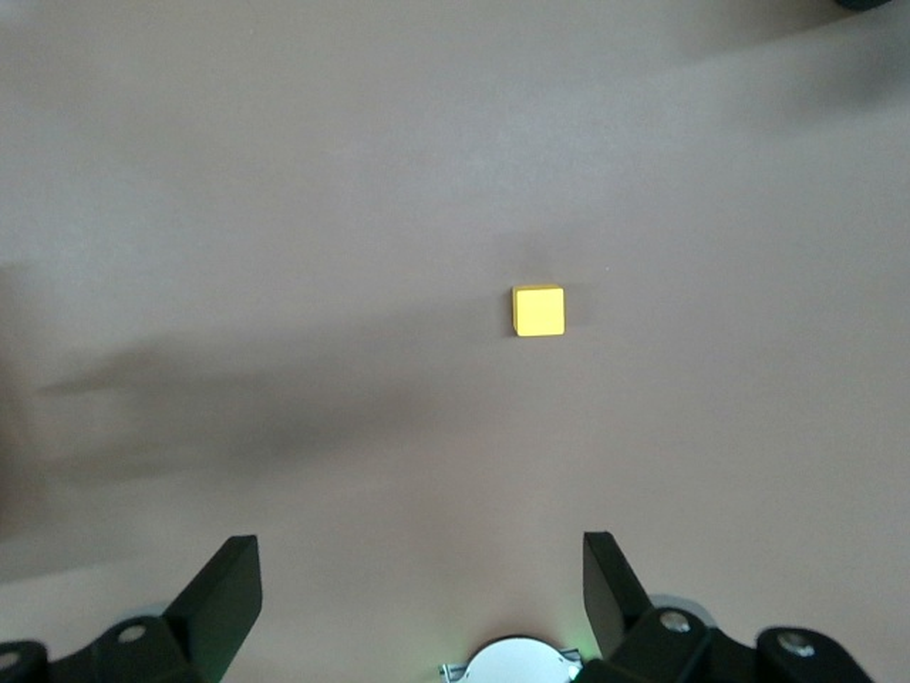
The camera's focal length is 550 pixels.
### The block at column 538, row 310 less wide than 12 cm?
Yes

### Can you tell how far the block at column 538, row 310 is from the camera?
About 58.7 cm.

